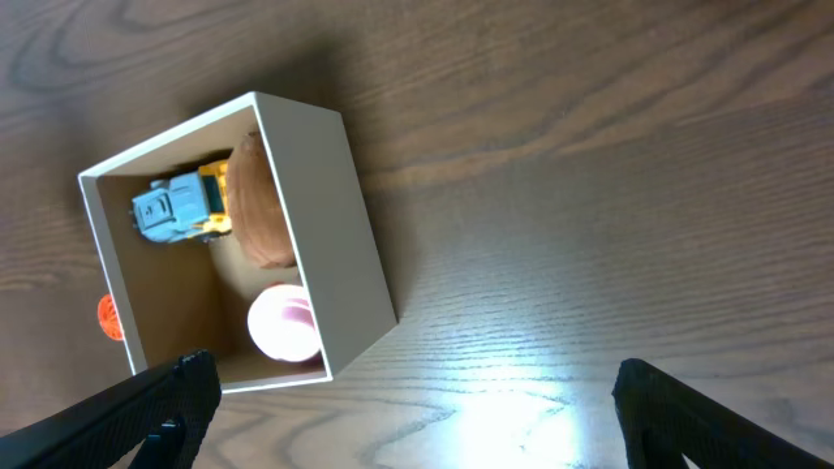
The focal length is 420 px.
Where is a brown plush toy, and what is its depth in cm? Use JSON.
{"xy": [258, 226], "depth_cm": 29.1}
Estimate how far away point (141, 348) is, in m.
0.353
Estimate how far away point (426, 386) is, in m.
0.356
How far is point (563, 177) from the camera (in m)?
0.297
